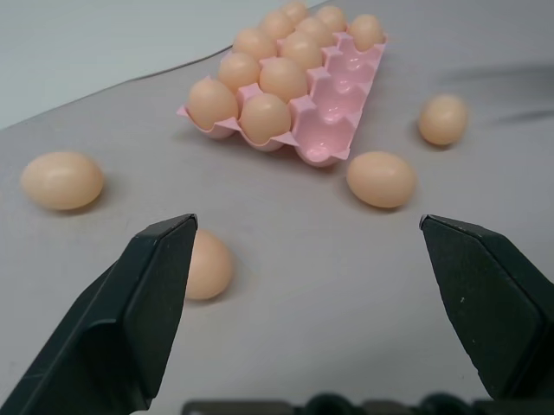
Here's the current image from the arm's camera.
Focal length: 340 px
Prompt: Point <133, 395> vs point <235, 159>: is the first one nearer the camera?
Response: yes

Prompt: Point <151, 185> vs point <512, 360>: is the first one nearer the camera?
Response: no

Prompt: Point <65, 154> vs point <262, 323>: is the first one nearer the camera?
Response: no

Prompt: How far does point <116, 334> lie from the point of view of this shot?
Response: 6 centimeters

